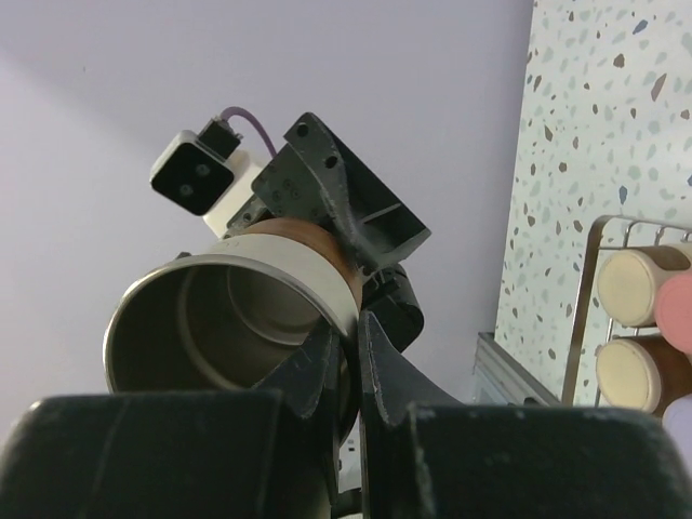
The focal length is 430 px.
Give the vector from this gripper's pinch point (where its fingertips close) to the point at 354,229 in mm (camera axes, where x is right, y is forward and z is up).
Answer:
(1, 29, 33)

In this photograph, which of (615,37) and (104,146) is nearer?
(615,37)

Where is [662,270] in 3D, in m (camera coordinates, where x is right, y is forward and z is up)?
(0.238, 0.325, -0.004)

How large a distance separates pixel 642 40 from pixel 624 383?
14.83 inches

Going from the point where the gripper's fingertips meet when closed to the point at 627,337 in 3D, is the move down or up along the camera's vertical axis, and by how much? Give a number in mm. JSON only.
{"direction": "down", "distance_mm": 44}

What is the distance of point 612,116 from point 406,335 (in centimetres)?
38.8

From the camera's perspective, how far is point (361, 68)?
2.260 feet

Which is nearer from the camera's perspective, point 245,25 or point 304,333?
point 304,333

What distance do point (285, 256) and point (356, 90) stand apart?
0.638 meters

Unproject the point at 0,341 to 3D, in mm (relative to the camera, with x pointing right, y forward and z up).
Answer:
(-612, 726, -130)

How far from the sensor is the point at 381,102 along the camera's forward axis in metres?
0.708

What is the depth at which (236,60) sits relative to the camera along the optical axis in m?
0.658

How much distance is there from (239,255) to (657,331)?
0.452 meters

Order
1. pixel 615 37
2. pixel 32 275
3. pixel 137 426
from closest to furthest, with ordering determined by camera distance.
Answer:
pixel 137 426 < pixel 615 37 < pixel 32 275

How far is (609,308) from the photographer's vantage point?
369 millimetres

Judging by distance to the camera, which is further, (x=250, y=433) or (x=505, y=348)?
(x=505, y=348)

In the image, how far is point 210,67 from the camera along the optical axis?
2.150 feet

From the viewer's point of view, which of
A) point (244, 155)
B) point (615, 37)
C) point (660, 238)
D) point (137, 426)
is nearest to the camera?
point (137, 426)

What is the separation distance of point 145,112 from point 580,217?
2.170 feet

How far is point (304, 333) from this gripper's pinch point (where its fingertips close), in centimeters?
3.5

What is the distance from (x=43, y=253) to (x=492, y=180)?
782mm

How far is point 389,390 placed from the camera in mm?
77

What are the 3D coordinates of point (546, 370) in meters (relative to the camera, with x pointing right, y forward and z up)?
(0.295, 0.650, -0.160)

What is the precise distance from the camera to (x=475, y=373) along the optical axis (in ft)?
2.899

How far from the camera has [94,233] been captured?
69.8cm

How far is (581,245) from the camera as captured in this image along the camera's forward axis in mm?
568

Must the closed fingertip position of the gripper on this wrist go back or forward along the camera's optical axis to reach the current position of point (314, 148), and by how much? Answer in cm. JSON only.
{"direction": "forward", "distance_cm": 8.5}
